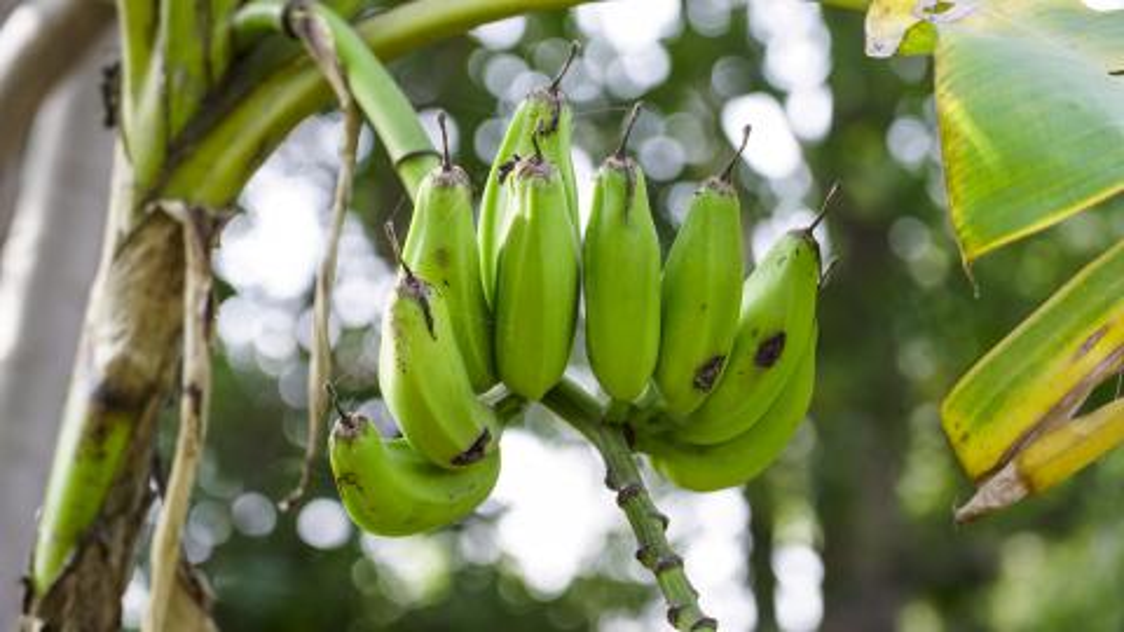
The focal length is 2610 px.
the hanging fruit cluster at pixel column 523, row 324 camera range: 4 ft
